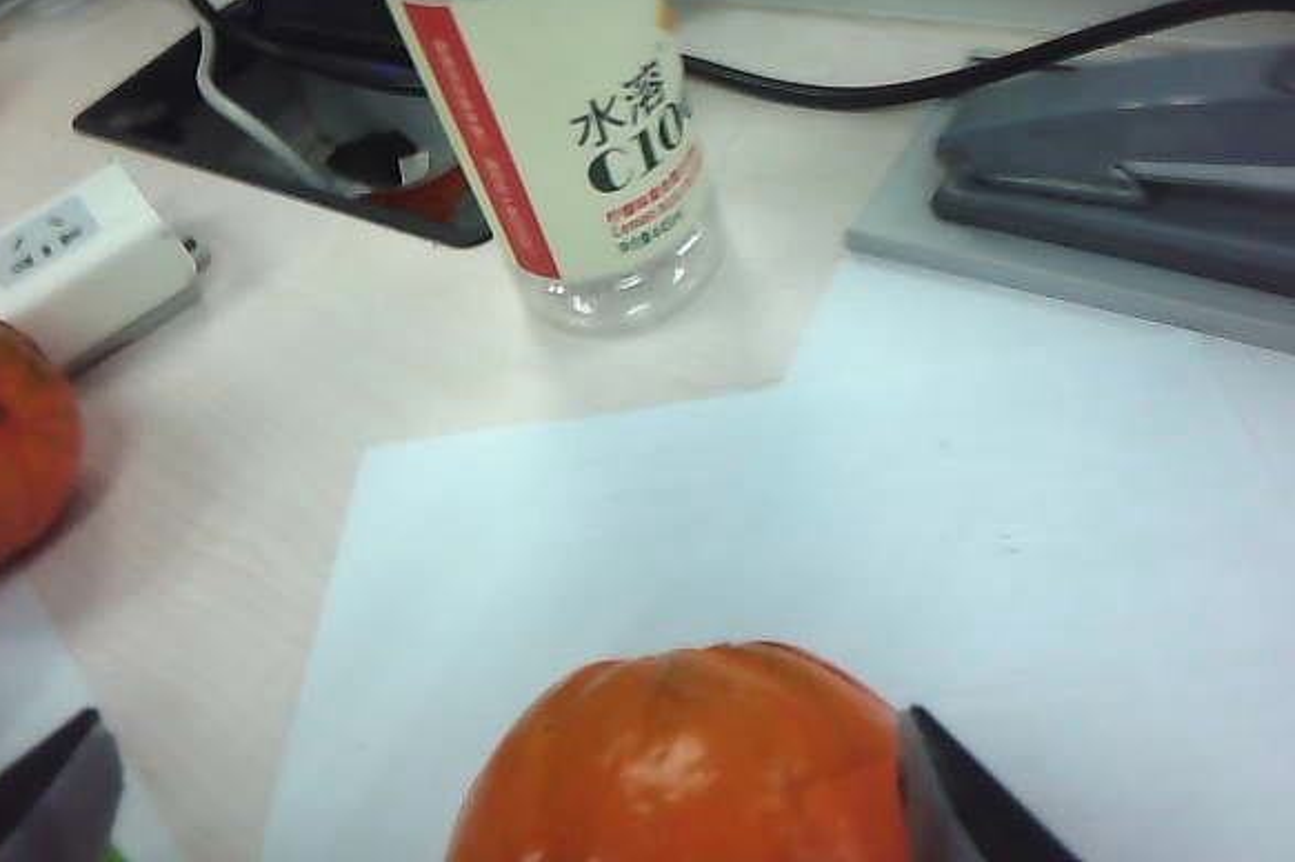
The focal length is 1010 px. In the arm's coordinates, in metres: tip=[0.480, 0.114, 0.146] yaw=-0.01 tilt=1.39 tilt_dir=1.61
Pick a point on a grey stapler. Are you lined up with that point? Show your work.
Grey stapler: at (1140, 163)
Going straight down, the gripper lands at: (584, 840)
Gap right in the picture ≈ 0.117 m
Gap up in the picture ≈ 0.156 m
Picture right, in the arm's axes = (cos(yaw), sin(yaw)) = (cos(-0.01), sin(-0.01)) = (1.000, -0.010)
Picture up, in the arm's axes = (-sin(yaw), cos(yaw)) = (0.010, 1.000)
Move = gap right * picture right + gap up * picture up = 0.117 * (1.000, -0.010) + 0.156 * (0.010, 1.000) = (0.119, 0.155) m
Goal = tip + move = (0.480, 0.114) + (0.119, 0.155) = (0.599, 0.269) m
Distance to move = sqrt(0.119^2 + 0.155^2) = 0.195 m
Lined up (within 0.02 m)? 0.195 >= 0.02, so no
